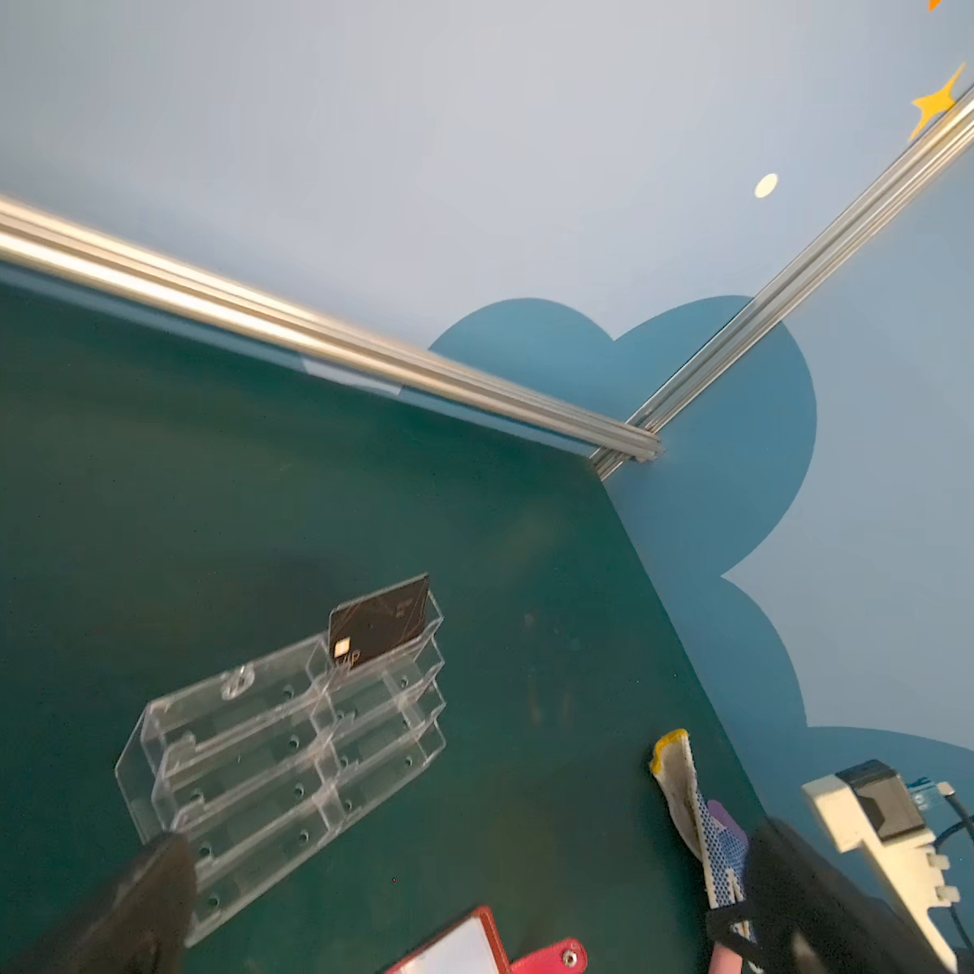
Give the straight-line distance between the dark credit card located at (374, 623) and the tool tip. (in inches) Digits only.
11.1
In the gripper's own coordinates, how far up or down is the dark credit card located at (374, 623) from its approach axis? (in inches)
5.6 down
